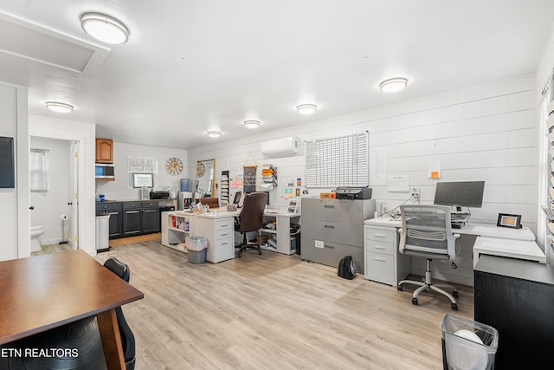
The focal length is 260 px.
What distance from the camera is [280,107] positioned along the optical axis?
3.89 m

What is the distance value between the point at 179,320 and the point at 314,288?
1566 mm

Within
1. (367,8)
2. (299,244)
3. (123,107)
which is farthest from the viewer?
(299,244)

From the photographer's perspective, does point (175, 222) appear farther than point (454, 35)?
Yes

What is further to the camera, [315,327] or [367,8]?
[315,327]

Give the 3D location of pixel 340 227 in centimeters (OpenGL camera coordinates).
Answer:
(96, -64, -384)

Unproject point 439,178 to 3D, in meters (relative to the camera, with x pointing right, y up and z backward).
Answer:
(2.13, 0.09, -3.36)

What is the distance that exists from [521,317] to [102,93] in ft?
14.7

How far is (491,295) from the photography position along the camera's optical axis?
154 cm

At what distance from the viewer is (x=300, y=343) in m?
2.07

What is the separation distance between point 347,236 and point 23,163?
4.23m

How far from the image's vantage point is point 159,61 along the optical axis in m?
2.45

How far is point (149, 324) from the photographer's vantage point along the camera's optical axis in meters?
2.37

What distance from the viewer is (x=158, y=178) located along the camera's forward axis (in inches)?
290

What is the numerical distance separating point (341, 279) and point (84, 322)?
286 centimetres

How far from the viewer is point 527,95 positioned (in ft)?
9.18

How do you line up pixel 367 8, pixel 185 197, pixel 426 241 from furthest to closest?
1. pixel 185 197
2. pixel 426 241
3. pixel 367 8

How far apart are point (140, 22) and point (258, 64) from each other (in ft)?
3.45

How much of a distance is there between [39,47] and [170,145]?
513cm

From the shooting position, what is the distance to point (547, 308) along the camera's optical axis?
4.54 ft

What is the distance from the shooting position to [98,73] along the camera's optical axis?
2678 mm

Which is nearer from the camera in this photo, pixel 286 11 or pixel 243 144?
pixel 286 11

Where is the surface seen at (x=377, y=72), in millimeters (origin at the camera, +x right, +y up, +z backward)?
(1073, 1197, -2721)
